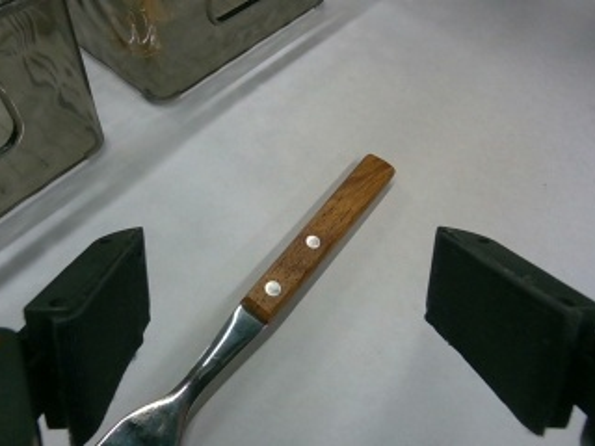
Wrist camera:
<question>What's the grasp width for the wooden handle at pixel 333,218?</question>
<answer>14 mm</answer>
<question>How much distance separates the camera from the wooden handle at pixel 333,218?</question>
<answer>169 mm</answer>
